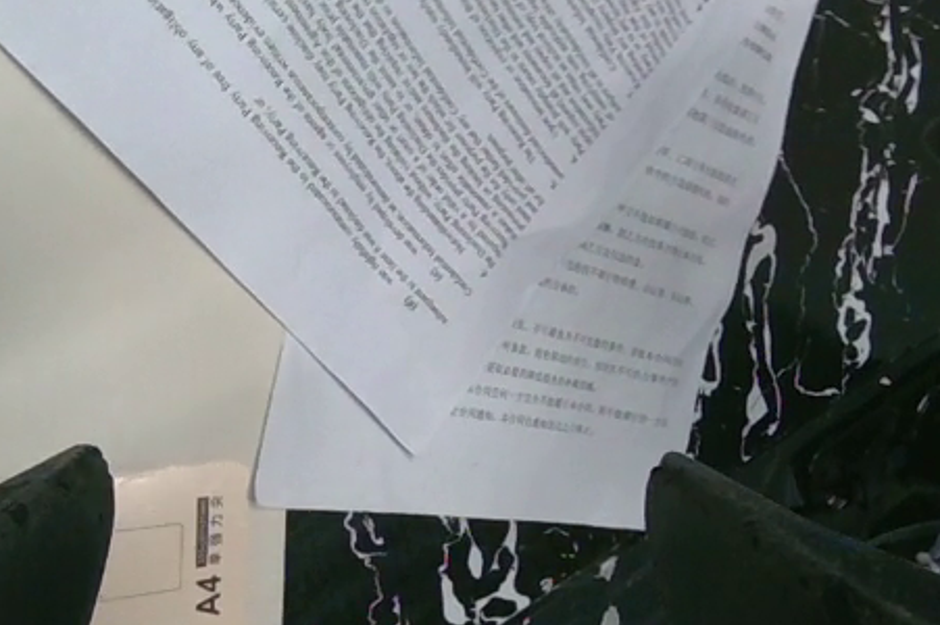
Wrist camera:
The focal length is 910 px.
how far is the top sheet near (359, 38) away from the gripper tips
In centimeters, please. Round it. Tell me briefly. Measured at the fingertips, my distance to the top sheet near (359, 38) is 17 centimetres.
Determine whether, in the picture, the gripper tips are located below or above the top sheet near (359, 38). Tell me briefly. In the picture, the gripper tips are below the top sheet near (359, 38).
